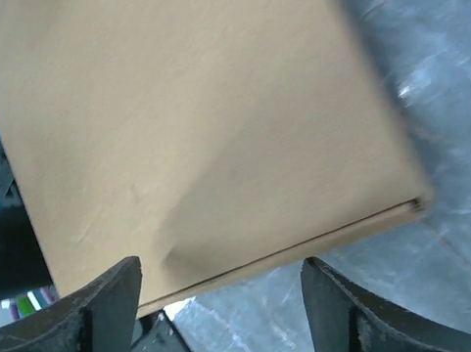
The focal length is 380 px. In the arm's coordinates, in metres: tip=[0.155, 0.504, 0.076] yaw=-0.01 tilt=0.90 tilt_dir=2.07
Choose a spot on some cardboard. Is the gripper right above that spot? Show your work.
Cardboard: pixel (202, 130)
Where the gripper would land: (228, 262)
Gap right in the picture ≈ -0.008 m
Gap up in the picture ≈ 0.052 m
Picture right, in the arm's axes = (cos(yaw), sin(yaw)) = (cos(-0.01), sin(-0.01)) = (1.000, -0.010)
Picture up, in the arm's axes = (-sin(yaw), cos(yaw)) = (0.010, 1.000)
Move = gap right * picture right + gap up * picture up = -0.008 * (1.000, -0.010) + 0.052 * (0.010, 1.000) = (-0.007, 0.052) m
New position = tip + move = (0.155, 0.504) + (-0.007, 0.052) = (0.148, 0.556) m
Length of the move = sqrt((-0.007)^2 + 0.052^2) = 0.052 m
Lined up (within 0.02 m)? 0.052 >= 0.02, so no
